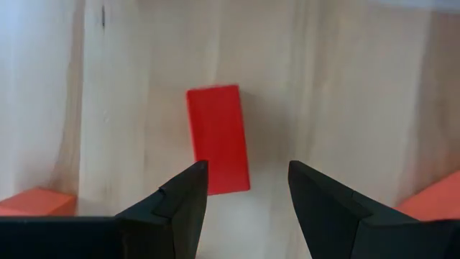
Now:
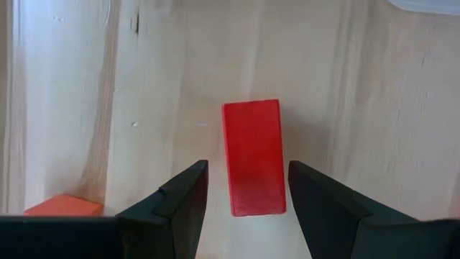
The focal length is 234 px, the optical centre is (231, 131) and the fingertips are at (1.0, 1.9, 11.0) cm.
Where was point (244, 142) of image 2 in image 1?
[207, 126]
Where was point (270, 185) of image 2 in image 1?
[234, 166]
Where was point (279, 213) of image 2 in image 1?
[243, 191]
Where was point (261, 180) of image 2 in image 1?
[225, 161]
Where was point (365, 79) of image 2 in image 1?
[321, 66]
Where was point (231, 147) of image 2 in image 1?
[196, 132]
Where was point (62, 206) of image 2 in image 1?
[36, 198]
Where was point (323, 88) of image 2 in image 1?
[282, 75]
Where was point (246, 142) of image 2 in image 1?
[209, 126]
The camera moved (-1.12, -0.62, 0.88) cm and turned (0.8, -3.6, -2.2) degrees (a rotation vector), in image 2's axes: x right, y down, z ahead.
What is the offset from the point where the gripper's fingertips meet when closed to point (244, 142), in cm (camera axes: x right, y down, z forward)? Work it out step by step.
In image 1: (207, 126)
Lens distortion: small
Without the rotation = (207, 126) rotated by (-0.8, 3.6, 2.2) degrees = (222, 129)
Disparity in x = 222 - 244 = -22 px
Pixels from centre = 222 - 231 = -9 px
Depth = (focal length · move right - pixels from centre · move ahead) / disparity = (234 · (-1.12) - (-9) · 0.88) / (-22) = (-262.08 - (-7.92)) / (-22) = -254.16 / (-22) = 11.6 cm
Right of the camera = (x - centre x) · depth / focal length = (244 - 231) · 11.6 / 234 = 0.6 cm
Down from the camera = (y - centre y) · depth / focal length = (142 - 131) · 11.6 / 234 = 0.5 cm
Offset = (right, down, depth) - fingertips = (0.6, 0.5, 11.6) - (1.0, 1.9, 11.0) = (-0.4, -1.4, 0.6) cm
Between the fingers? maybe
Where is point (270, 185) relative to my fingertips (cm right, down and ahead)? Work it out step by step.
In image 1: (234, 166)
Lens distortion: small
Without the rotation = (234, 166) rotated by (-0.8, 3.6, 2.2) degrees = (247, 170)
Disparity in x = 247 - 270 = -23 px
Pixels from centre = 247 - 231 = 16 px
Depth = (focal length · move right - pixels from centre · move ahead) / disparity = (234 · (-1.12) - 16 · 0.88) / (-23) = (-262.08 - 14.08) / (-23) = -276.16 / (-23) = 12.0 cm
Right of the camera = (x - centre x) · depth / focal length = (270 - 231) · 12.0 / 234 = 2.0 cm
Down from the camera = (y - centre y) · depth / focal length = (185 - 131) · 12.0 / 234 = 2.8 cm
Offset = (right, down, depth) - fingertips = (2.0, 2.8, 12.0) - (1.0, 1.9, 11.0) = (1.0, 0.9, 1.0) cm
Between the fingers? maybe
